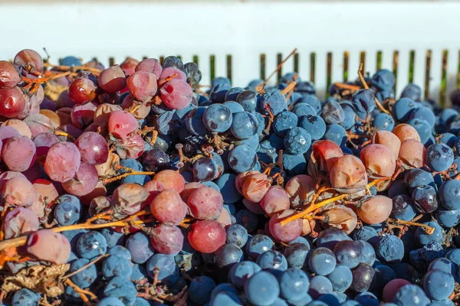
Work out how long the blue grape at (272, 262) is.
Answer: 0.5 inches
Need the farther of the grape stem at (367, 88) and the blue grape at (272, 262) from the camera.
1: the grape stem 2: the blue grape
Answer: 1
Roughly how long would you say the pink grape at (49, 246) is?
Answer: 0.7 inches
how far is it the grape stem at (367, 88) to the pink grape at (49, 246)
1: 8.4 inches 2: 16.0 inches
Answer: 1
